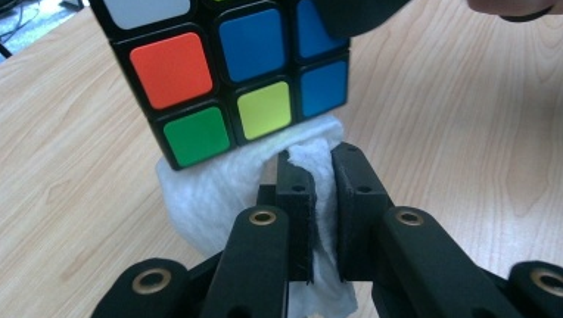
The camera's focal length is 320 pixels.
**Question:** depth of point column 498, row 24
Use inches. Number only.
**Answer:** 11.4

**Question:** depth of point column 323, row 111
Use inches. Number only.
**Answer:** 3.7

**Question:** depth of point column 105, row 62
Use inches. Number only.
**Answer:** 12.4

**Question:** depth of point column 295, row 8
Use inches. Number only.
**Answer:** 2.7

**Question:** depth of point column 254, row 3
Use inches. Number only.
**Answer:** 2.6

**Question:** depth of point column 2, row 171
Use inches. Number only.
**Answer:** 9.7

